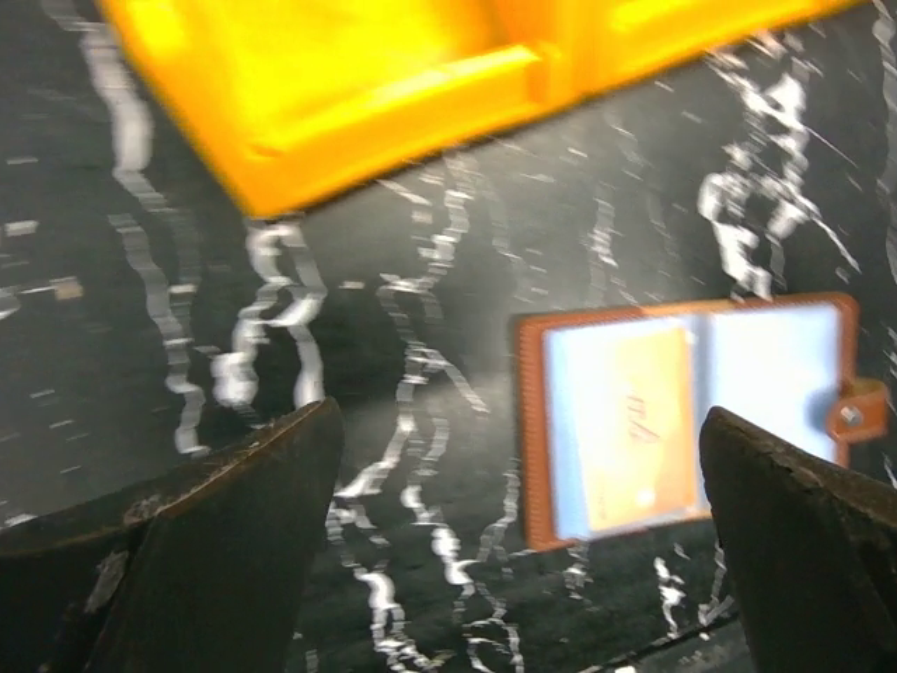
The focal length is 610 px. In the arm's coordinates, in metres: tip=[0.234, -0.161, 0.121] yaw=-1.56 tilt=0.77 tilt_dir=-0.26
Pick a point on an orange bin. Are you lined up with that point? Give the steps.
Orange bin: at (316, 90)
Going straight down, the gripper lands at: (454, 350)
Error right in the picture ≈ -0.050 m
Error up in the picture ≈ 0.099 m
Picture right, in the arm's axes = (cos(yaw), sin(yaw)) = (cos(-1.56), sin(-1.56)) = (0.011, -1.000)
Picture up, in the arm's axes = (-sin(yaw), cos(yaw)) = (1.000, 0.011)
Move = error right × picture right + error up × picture up = -0.050 × (0.011, -1.000) + 0.099 × (1.000, 0.011) = (0.098, 0.051) m
Goal = tip + move = (0.234, -0.161) + (0.098, 0.051) = (0.332, -0.110) m
Distance to move = √(0.098² + 0.051²) = 0.110 m
Lined up (within 0.02 m)? 0.110 ≥ 0.02, so no
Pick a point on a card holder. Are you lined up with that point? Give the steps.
Card holder: at (630, 368)
Going straight down, the gripper lands at: (454, 350)
Error right in the picture ≈ 0.075 m
Error up in the picture ≈ -0.010 m
Picture right, in the arm's axes = (cos(yaw), sin(yaw)) = (cos(-1.56), sin(-1.56)) = (0.011, -1.000)
Picture up, in the arm's axes = (-sin(yaw), cos(yaw)) = (1.000, 0.011)
Move = error right × picture right + error up × picture up = 0.075 × (0.011, -1.000) + (-0.010) × (1.000, 0.011) = (-0.009, -0.075) m
Goal = tip + move = (0.234, -0.161) + (-0.009, -0.075) = (0.225, -0.236) m
Distance to move = √((-0.009)² + (-0.075)²) = 0.076 m
Lined up (within 0.02 m)? 0.076 ≥ 0.02, so no
